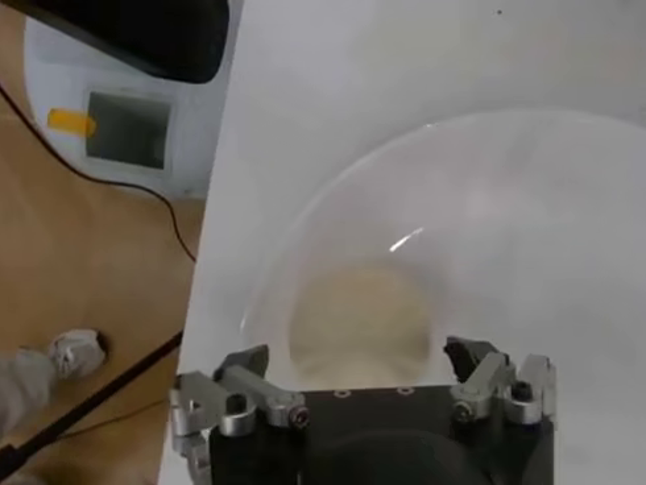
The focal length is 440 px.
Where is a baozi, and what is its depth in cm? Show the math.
Pixel: (356, 320)
Opposite edges: (290, 326), (430, 326)
Size in the image = 430 - 290 = 140 px
Actual size ≈ 8.1 cm
Depth = focal length * actual size / size in the image = 440 * 8.1 / 140 = 25.5 cm
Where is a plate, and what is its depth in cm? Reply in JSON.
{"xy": [570, 198], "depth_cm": 24.4}
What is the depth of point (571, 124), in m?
0.239
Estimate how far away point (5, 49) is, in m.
1.099
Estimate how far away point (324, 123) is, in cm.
26.9
